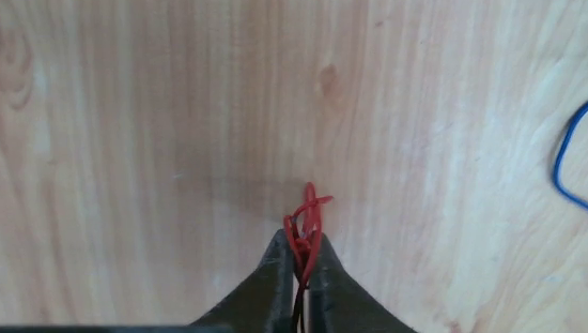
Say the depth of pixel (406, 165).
14.9 cm

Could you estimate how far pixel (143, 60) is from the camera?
14.1 cm

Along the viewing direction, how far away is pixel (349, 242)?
16.0 cm

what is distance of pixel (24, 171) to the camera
15.6 cm

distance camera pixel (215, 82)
14.2 cm

